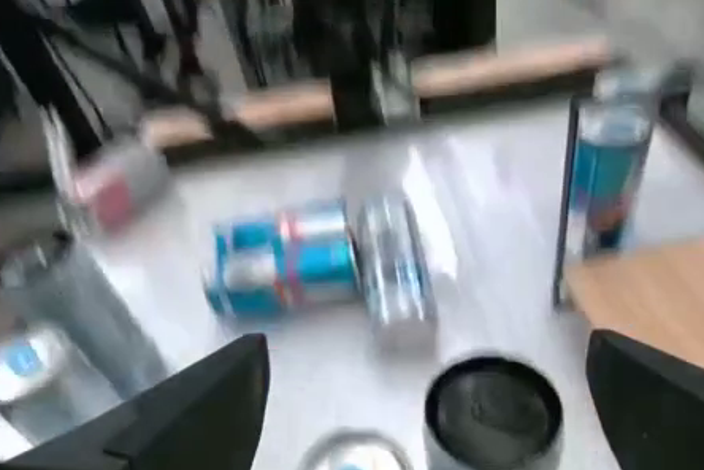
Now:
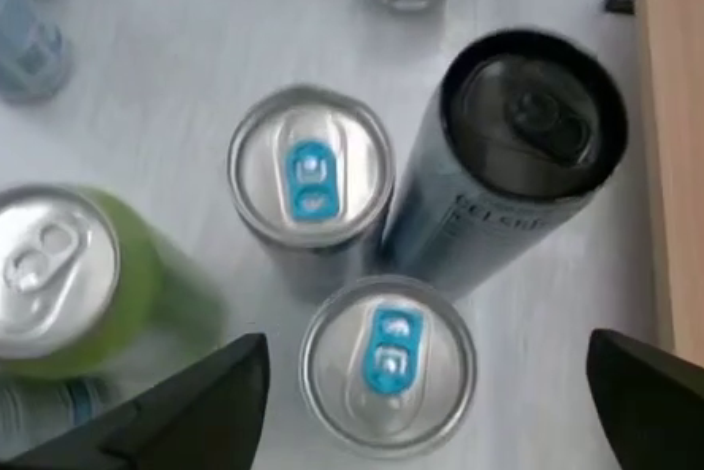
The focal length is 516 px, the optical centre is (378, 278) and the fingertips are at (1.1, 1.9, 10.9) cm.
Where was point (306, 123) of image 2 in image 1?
[344, 458]
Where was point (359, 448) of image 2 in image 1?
out of view
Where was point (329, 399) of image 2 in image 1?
out of view
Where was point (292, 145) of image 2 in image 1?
out of view
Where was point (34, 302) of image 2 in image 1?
out of view
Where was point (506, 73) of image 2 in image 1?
[467, 388]
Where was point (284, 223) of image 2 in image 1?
out of view
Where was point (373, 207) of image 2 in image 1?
out of view
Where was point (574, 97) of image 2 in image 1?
[517, 391]
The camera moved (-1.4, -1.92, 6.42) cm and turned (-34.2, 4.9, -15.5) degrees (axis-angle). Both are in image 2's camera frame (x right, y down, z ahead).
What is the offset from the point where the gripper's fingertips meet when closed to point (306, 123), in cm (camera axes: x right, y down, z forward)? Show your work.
In image 1: (344, 458)
Lens distortion: small
With the camera's turn undone = (344, 458) rotated by (34.2, -4.9, 15.5) degrees = (295, 122)
Parallax in x = 295 - 306 = -11 px
Pixels from centre = 295 - 378 = -83 px
Depth = (focal length * move right - pixels from centre * move ahead) / parallax = (516 * (-1.4) - (-83) * 6.42) / (-11) = (-722.4 - (-532.86)) / (-11) = -189.54 / (-11) = 17.2 cm
Right of the camera = (x - centre x) * depth / focal length = (306 - 378) * 17.2 / 516 = -2.4 cm
Down from the camera = (y - centre y) * depth / focal length = (123 - 278) * 17.2 / 516 = -5.2 cm
From the fingertips = (right, down, depth) - fingertips = (-2.4, -5.2, 17.2) - (1.1, 1.9, 10.9) = (-3.5, -7.1, 6.3) cm
Would the fingertips close on that exact spot? no
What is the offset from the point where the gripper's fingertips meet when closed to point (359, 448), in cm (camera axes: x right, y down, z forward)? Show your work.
In image 1: out of view, so can't triangulate
Depth by eye ≈ 14.9 cm
Right of the camera = (x - centre x) * depth / focal length = (359 - 378) * 14.9 / 516 = -0.5 cm
Down from the camera = (y - centre y) * depth / focal length = (448 - 278) * 14.9 / 516 = 4.9 cm
From the fingertips = (right, down, depth) - fingertips = (-0.5, 4.9, 14.9) - (1.1, 1.9, 10.9) = (-1.6, 3.0, 4.0) cm
Would the fingertips close on that exact spot? no
